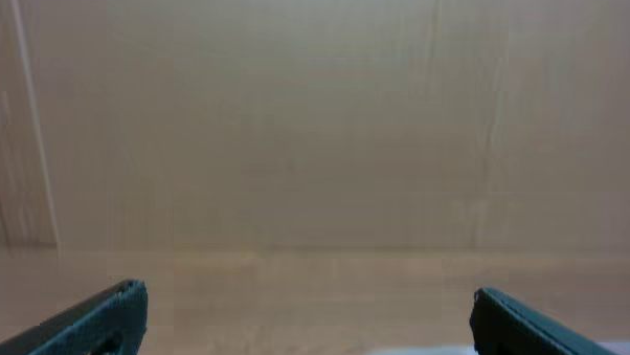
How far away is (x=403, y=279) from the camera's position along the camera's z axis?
0.585 metres

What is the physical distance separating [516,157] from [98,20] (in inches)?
31.02

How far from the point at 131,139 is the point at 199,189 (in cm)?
14.7

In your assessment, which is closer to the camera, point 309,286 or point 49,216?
point 309,286

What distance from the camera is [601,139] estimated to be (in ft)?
2.178

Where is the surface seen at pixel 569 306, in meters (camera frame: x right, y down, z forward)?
(0.393, 0.198, 0.523)

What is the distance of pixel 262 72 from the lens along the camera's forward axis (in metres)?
0.590

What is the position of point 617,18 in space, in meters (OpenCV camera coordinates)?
(0.538, -0.283, 0.611)

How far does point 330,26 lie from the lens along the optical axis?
1.902ft

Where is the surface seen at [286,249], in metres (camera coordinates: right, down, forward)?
(-0.057, 0.142, 0.671)

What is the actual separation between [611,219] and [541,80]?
0.337 m

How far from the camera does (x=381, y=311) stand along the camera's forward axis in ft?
1.630

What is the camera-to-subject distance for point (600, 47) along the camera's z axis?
62.1cm

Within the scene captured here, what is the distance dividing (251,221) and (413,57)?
1.386 ft

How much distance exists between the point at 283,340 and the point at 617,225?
0.731 meters

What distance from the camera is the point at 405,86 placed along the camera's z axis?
614mm

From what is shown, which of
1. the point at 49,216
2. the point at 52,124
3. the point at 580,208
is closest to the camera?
the point at 52,124

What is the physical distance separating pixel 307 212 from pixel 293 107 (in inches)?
7.84

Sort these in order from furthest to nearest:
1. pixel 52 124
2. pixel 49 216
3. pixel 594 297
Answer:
pixel 49 216, pixel 52 124, pixel 594 297

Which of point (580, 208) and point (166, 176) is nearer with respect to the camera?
point (166, 176)

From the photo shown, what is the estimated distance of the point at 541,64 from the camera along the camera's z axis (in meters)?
0.622

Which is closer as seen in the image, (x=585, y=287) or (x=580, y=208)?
(x=585, y=287)

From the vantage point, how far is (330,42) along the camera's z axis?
0.586 m
